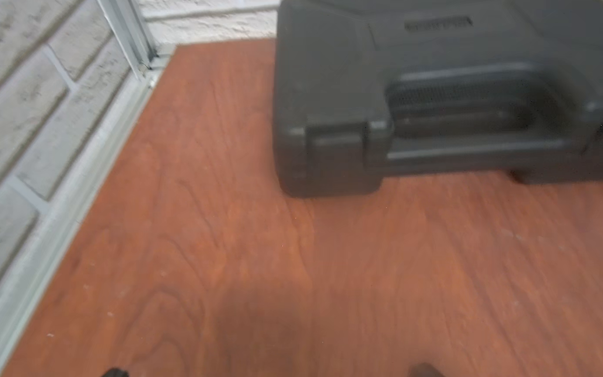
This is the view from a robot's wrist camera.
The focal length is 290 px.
Checking: how far is the spot at pixel (370, 216) from my camera right now? Use mm.
About 213mm from the camera.
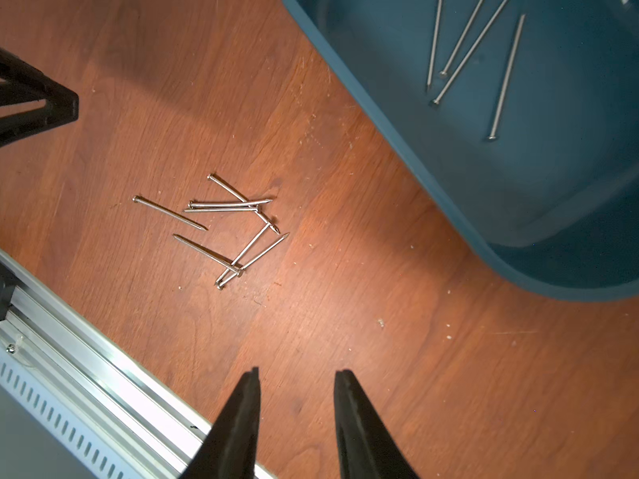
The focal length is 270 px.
Checking: how far is the spot at pixel (296, 266) from my camera right now? Use mm.
About 209mm from the camera.
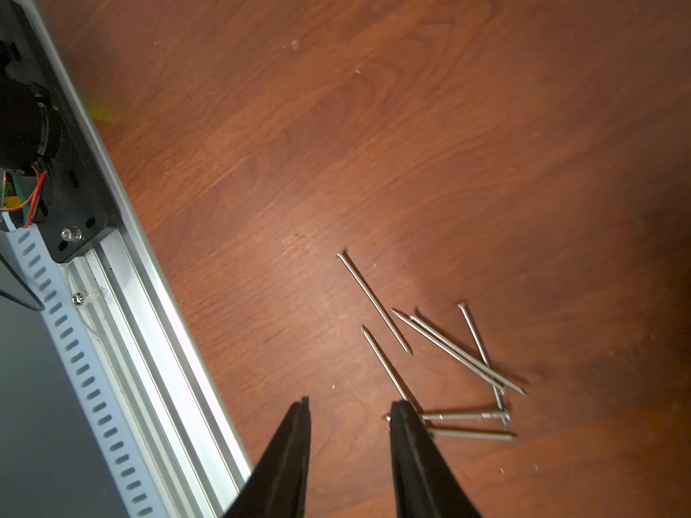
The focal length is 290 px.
Checking: how far is the spot at pixel (540, 157) from my camera right now? Use mm.
About 150mm from the camera.
